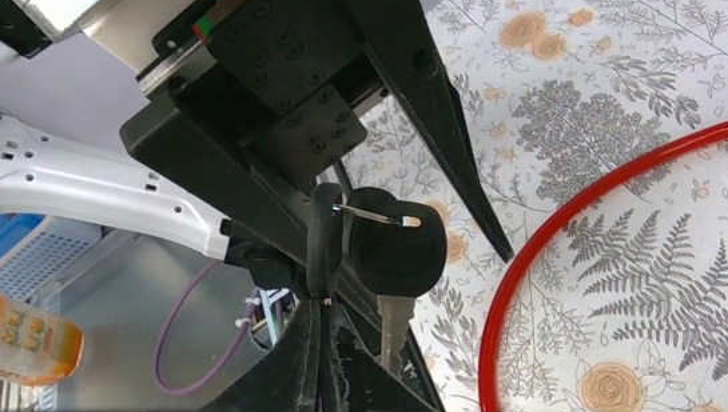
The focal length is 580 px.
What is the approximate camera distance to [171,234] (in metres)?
0.45

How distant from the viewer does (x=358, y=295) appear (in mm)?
207

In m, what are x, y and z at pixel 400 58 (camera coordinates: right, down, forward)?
(0.011, -0.045, 0.182)

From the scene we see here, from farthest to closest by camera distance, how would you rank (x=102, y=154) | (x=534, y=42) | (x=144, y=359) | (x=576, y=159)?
1. (x=144, y=359)
2. (x=534, y=42)
3. (x=576, y=159)
4. (x=102, y=154)

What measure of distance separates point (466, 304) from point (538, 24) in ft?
0.97

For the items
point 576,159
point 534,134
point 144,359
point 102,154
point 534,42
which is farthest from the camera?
point 144,359

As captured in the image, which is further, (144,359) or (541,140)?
(144,359)

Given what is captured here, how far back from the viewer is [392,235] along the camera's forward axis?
0.531 ft

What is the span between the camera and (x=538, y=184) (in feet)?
1.65

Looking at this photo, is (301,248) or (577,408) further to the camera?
(577,408)

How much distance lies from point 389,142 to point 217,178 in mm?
446

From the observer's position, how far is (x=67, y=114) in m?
0.69

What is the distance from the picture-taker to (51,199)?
0.42 m

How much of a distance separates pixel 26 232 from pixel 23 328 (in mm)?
157

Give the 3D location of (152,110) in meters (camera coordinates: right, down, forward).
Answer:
(-0.063, -0.028, 0.169)

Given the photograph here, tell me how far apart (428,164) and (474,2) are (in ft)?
0.69

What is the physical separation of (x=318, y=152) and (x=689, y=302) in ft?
0.99

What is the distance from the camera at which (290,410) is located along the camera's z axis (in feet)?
0.26

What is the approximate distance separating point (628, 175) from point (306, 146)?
0.33m

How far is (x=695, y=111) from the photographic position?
466 millimetres

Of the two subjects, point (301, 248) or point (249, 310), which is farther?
point (249, 310)

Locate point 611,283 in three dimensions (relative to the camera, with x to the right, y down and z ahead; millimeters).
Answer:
(180, 57, 432)

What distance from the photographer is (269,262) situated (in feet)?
1.49
